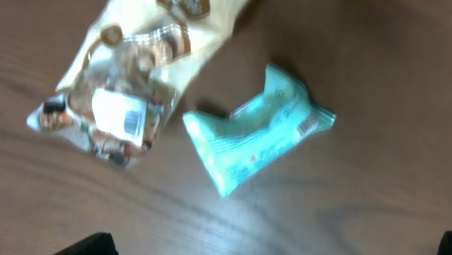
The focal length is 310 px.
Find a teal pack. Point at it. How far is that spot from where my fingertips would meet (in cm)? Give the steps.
Where the fingertips would meet: at (257, 251), depth ≈ 9.5 cm
Teal pack: at (241, 142), depth ≈ 26.3 cm
Ahead = object depth - fingertip depth = 26.3 - 9.5 = 16.8 cm
Right of the fingertips ≈ -1.6 cm
Down from the fingertips ≈ -3.4 cm
Straight-line distance = √(ahead² + right² + down²) = √(16.8² + (-1.6)² + (-3.4)²) = 17.2 cm
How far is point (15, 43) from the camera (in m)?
0.315
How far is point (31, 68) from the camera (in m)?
0.316
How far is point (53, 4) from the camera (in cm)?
31.0
